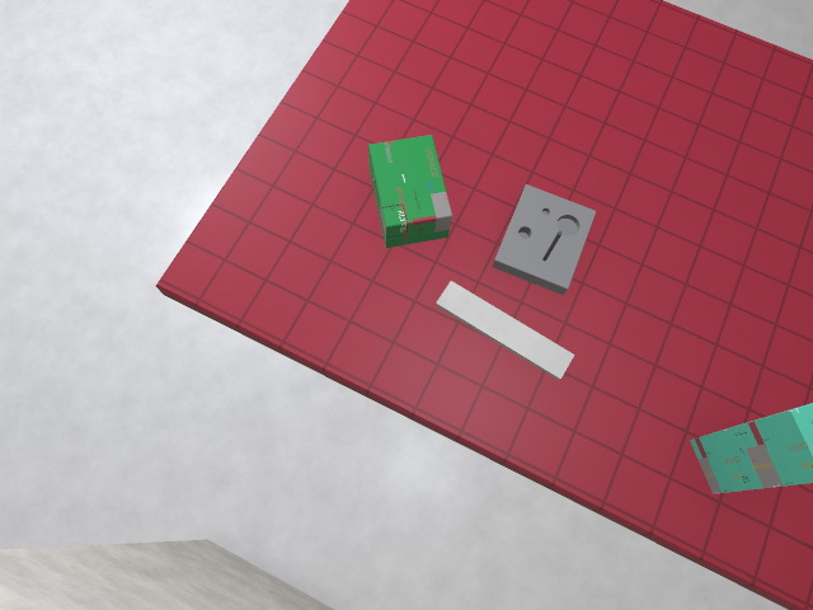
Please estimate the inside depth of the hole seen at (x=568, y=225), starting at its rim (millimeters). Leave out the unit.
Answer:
8
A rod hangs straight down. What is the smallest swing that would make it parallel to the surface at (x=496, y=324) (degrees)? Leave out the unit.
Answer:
90
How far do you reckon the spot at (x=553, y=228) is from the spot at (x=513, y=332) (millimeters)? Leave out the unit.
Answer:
119
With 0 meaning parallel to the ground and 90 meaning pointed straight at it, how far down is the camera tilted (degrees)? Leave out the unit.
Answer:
71
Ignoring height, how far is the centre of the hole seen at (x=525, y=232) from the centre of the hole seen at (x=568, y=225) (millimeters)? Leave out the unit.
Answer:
46
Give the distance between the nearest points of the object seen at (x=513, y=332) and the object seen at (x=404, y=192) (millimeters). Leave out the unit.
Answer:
50
